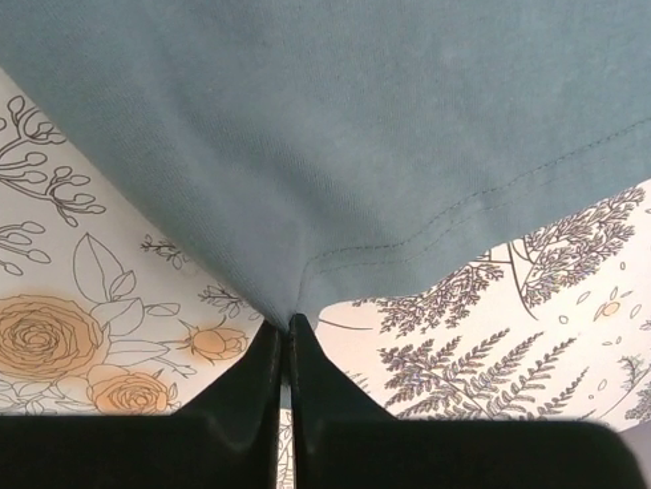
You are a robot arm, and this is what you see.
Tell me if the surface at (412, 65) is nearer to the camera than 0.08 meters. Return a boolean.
False
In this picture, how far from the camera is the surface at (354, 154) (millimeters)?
142
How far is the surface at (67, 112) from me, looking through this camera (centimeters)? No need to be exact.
12
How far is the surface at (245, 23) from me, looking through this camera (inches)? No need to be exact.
5
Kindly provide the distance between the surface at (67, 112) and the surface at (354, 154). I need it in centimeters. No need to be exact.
7
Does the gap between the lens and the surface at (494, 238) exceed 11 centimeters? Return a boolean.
True
